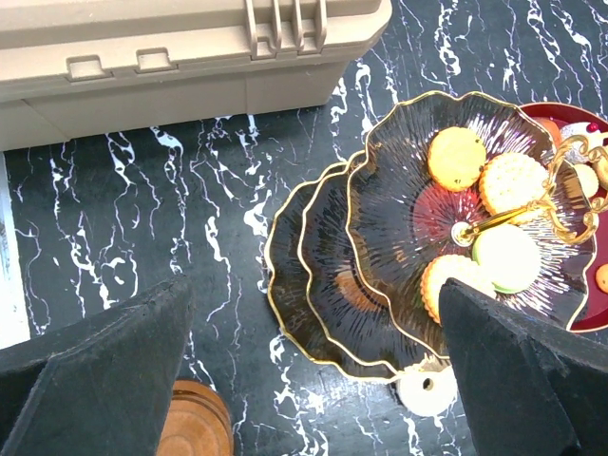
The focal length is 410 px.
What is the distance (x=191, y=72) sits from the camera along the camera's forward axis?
0.339 meters

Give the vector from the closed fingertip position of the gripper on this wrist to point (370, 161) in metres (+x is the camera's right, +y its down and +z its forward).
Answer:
(0.035, -0.058, 0.091)

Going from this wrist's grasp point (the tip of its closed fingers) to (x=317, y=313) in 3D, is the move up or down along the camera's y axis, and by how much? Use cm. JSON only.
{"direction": "down", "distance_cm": 4.9}

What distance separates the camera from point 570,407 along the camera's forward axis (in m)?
0.069

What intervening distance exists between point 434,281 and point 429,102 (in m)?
0.114

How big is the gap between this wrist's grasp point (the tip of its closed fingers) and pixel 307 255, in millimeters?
169

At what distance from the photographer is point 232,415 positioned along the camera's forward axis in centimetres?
45.0

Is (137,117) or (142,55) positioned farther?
(137,117)

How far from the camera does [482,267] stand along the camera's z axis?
252mm

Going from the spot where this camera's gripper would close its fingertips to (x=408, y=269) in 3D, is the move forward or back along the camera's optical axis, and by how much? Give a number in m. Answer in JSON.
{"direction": "forward", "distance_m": 0.088}

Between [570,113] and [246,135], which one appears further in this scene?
[570,113]

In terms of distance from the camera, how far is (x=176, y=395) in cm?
41.8

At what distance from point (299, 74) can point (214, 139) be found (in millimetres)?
146

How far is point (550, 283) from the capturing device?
255 millimetres

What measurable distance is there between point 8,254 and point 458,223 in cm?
46.5

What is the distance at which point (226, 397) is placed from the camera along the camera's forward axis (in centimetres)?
45.3

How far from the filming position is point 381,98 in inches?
21.13

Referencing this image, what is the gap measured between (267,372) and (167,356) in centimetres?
35.9

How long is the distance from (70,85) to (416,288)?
11.69 inches

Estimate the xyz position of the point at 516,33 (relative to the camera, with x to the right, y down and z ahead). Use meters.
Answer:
(0.308, -0.282, 0.580)

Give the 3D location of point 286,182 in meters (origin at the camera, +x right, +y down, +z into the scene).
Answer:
(-0.020, -0.055, 0.502)

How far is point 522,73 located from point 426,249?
1.524 ft

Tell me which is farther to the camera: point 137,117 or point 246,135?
point 246,135

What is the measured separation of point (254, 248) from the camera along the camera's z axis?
48.4 cm

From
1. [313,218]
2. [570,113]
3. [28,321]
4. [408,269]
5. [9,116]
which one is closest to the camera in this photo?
[408,269]

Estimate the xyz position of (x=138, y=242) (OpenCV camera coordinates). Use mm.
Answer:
(-186, 17, 470)

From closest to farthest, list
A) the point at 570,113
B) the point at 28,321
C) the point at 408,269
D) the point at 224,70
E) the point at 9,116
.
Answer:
the point at 408,269
the point at 224,70
the point at 9,116
the point at 28,321
the point at 570,113
